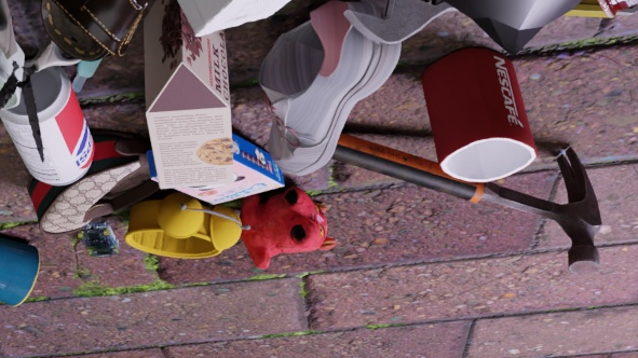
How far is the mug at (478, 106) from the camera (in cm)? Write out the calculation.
Edge pixels: (459, 49), (494, 181)
Physical size: about 12.8 cm
Size in the image = sqrt((494 - 459)^2 + (181 - 49)^2) = 137 px
Focal length: about 990 px
Distance from the camera = focal length * physical size / size in the image = 990 * 12.8 / 137 = 92.5 cm
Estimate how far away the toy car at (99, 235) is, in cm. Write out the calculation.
Edge pixels: (81, 237), (116, 237)
Physical size: about 4.3 cm
Size in the image = 116 - 81 = 35 px
Distance from the camera = focal length * physical size / size in the image = 990 * 4.3 / 35 = 121.6 cm
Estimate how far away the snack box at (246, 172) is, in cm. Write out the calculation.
Edge pixels: (151, 180), (269, 155)
Physical size: about 12.6 cm
Size in the image = sqrt((269 - 151)^2 + (180 - 155)^2) = 121 px
Distance from the camera = focal length * physical size / size in the image = 990 * 12.6 / 121 = 103.1 cm
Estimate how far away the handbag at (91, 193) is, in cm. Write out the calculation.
Edge pixels: (30, 200), (148, 147)
Physical size: about 13.8 cm
Size in the image = sqrt((148 - 30)^2 + (200 - 147)^2) = 129 px
Distance from the camera = focal length * physical size / size in the image = 990 * 13.8 / 129 = 105.9 cm
